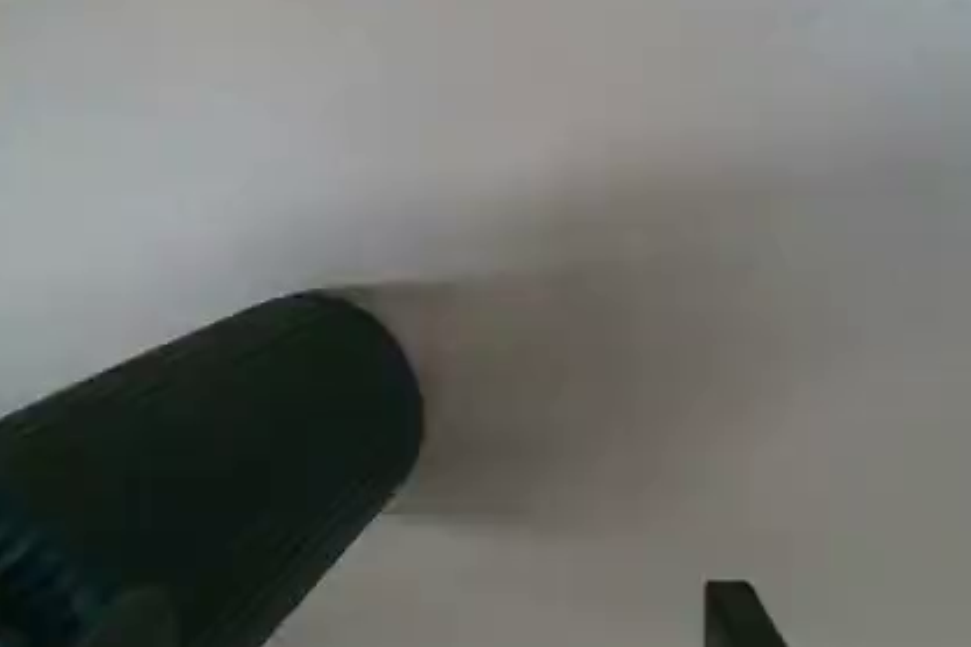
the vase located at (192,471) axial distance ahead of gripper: 8 centimetres
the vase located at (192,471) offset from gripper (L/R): left: 7 centimetres
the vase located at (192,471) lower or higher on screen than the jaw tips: higher
